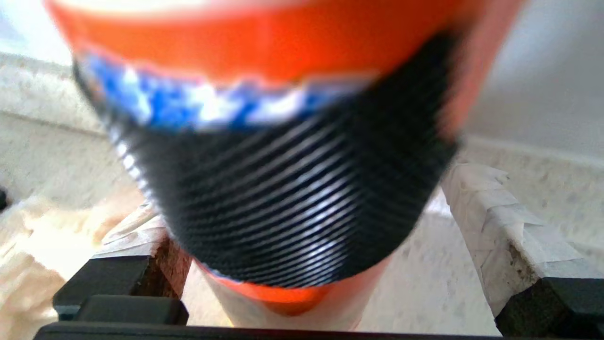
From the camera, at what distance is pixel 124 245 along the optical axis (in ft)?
0.309

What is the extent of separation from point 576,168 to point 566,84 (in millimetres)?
49

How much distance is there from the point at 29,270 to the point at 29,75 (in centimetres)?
12.7

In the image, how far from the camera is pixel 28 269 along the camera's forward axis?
133 millimetres

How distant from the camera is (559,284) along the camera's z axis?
0.079m

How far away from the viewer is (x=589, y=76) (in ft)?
0.438

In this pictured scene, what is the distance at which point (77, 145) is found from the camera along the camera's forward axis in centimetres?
20.3

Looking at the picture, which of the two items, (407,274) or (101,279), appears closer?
(101,279)

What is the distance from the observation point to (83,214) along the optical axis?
0.470 feet

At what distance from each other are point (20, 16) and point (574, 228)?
323 millimetres

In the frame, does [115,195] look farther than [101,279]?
Yes

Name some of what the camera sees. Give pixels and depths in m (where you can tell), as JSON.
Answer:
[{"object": "pale cloth", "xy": [37, 245], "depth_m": 0.134}, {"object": "orange-labelled soap bottle", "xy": [283, 141]}]

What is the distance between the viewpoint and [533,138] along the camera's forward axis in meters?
0.159

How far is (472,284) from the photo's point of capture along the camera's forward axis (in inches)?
5.49

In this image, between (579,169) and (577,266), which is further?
(579,169)

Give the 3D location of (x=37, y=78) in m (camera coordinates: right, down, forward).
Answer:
(-0.164, -0.058, 0.189)

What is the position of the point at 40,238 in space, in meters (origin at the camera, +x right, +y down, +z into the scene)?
(-0.117, 0.029, 0.136)

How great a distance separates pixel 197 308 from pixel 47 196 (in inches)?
4.62
